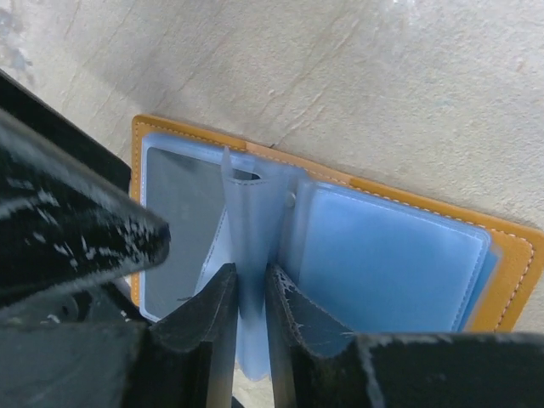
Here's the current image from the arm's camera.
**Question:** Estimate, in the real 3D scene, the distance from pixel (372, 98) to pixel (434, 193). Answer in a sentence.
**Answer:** A straight line from pixel (372, 98) to pixel (434, 193) would be 3.6 cm long.

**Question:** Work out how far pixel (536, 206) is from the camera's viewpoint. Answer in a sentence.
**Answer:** Along the camera's viewing axis, pixel (536, 206) is 10.6 cm out.

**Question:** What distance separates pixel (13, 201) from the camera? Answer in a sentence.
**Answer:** The estimated depth of pixel (13, 201) from the camera is 7.0 cm.

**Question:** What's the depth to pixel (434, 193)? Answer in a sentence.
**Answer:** The camera's distance to pixel (434, 193) comes out to 11.7 cm.

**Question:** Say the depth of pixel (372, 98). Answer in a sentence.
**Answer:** From the viewpoint of this photo, pixel (372, 98) is 11.9 cm away.

